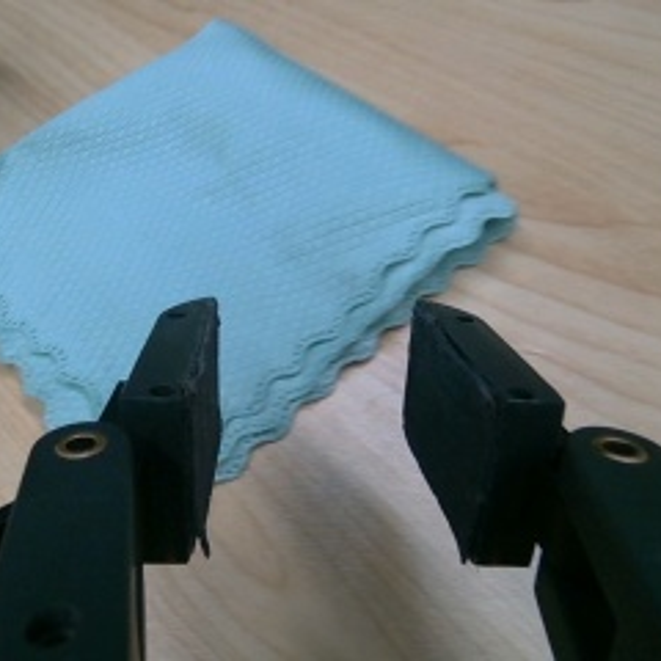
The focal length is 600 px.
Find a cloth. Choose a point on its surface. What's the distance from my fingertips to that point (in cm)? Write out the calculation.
Where the fingertips would meet: at (313, 365), depth ~ 11.2 cm
Cloth: at (224, 185), depth ~ 17.8 cm
Ahead = object depth - fingertip depth = 17.8 - 11.2 = 6.6 cm
Right of the fingertips ~ -2.1 cm
Down from the fingertips ~ -4.9 cm
Distance = sqrt(ahead**2 + right**2 + down**2) = sqrt(6.6**2 + (-2.1)**2 + (-4.9)**2) = 8.5 cm
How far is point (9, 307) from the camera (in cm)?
16.5
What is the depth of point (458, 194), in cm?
15.1
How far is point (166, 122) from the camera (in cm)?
19.0
